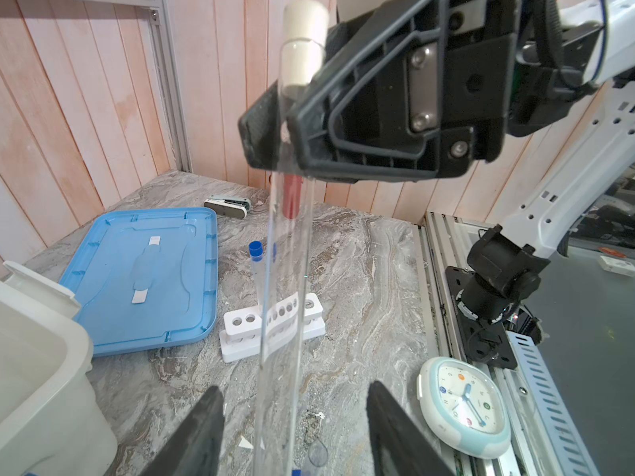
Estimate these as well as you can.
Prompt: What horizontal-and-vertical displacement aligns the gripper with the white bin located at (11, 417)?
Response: Slide 167 millimetres to the left and 69 millimetres down.

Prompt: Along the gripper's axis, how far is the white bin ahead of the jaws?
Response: The white bin is 39 millimetres ahead.

